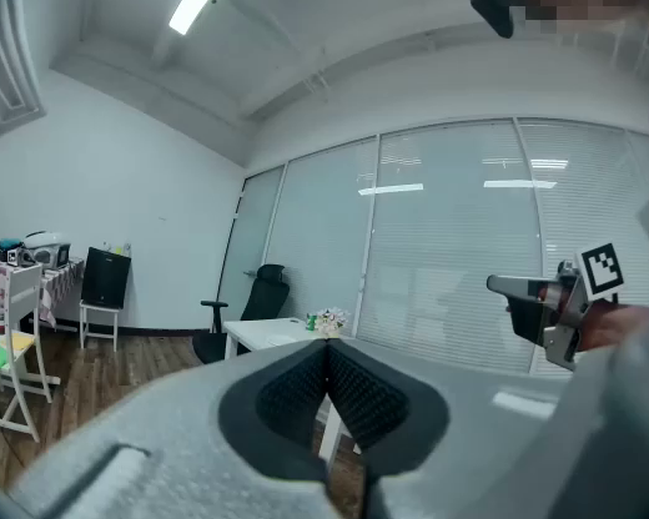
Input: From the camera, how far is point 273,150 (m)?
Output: about 2.262 meters
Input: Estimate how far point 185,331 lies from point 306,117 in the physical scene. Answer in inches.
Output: about 125.3 inches
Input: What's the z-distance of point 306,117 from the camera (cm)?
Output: about 201.8 centimeters
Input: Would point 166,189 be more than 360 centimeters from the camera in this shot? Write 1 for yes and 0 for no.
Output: 0
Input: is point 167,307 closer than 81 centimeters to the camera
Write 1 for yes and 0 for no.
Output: 0
